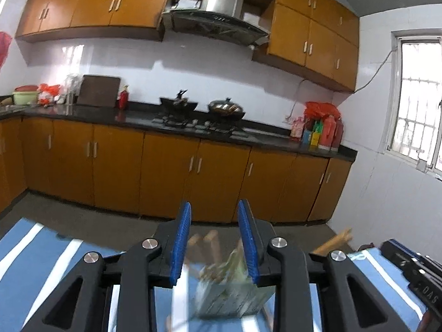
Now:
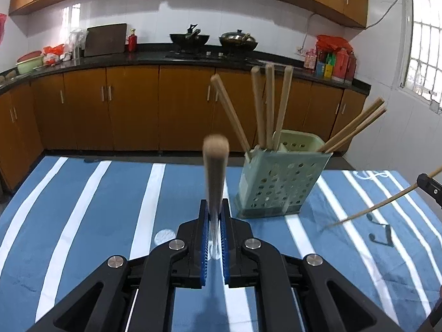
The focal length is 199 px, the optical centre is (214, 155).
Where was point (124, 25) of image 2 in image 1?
[118, 80]
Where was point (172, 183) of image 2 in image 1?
hidden
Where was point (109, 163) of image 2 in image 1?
[80, 243]
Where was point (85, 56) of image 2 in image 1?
[77, 103]
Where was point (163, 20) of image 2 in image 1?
[155, 79]
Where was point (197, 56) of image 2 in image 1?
[183, 123]
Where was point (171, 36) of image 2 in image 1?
[161, 99]
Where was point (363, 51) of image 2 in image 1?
[351, 116]
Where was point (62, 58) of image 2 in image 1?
[56, 99]
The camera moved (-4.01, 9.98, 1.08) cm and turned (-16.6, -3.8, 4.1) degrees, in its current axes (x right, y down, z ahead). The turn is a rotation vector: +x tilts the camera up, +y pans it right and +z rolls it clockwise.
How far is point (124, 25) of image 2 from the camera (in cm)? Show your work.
Match in image 1: (118, 80)
Lens distortion: too large to triangulate
Estimated depth ≈ 136.0 cm
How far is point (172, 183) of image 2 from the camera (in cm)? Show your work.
Match in image 1: hidden, so can't triangulate
Estimated depth ≈ 38.4 cm
